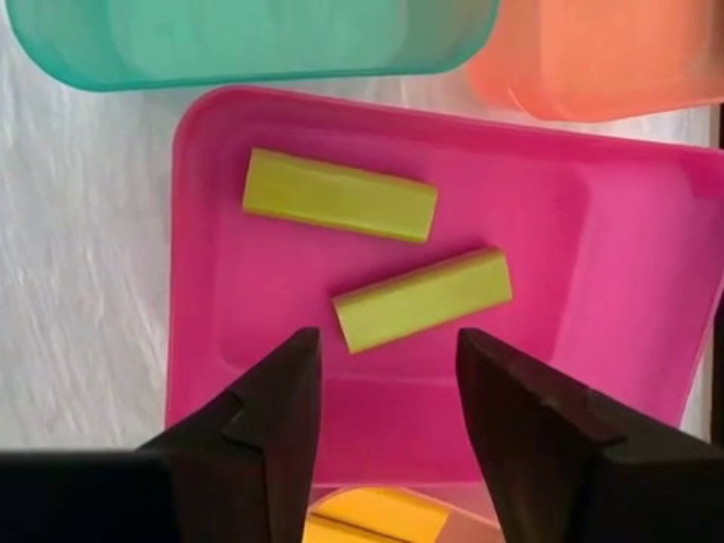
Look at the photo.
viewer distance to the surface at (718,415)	0.279 metres.
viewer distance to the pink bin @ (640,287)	0.211 metres.
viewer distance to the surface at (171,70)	0.185 metres.
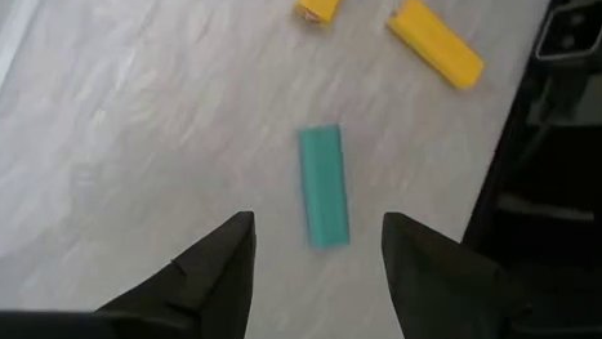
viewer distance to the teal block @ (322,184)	0.259 metres.
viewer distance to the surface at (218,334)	0.071 metres.
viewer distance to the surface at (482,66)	0.299 metres.
